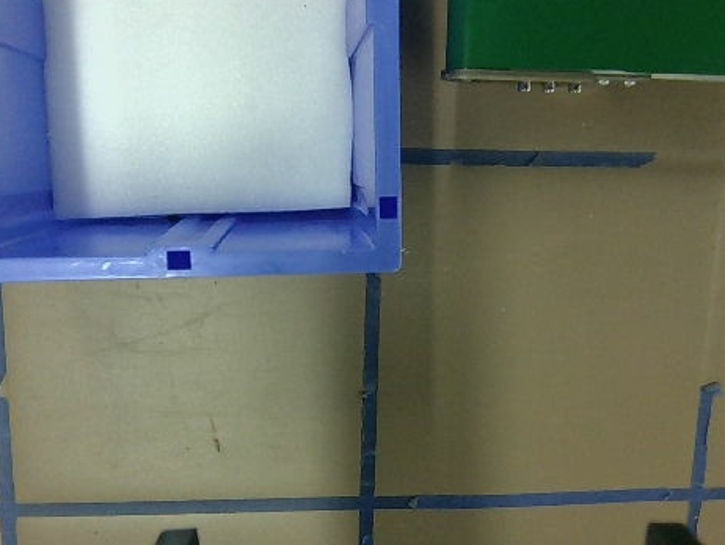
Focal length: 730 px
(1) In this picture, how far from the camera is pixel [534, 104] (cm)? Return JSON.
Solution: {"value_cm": 47.0}
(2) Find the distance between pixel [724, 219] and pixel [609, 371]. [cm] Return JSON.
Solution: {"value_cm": 12.9}
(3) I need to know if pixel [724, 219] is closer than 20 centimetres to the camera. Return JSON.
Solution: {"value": false}
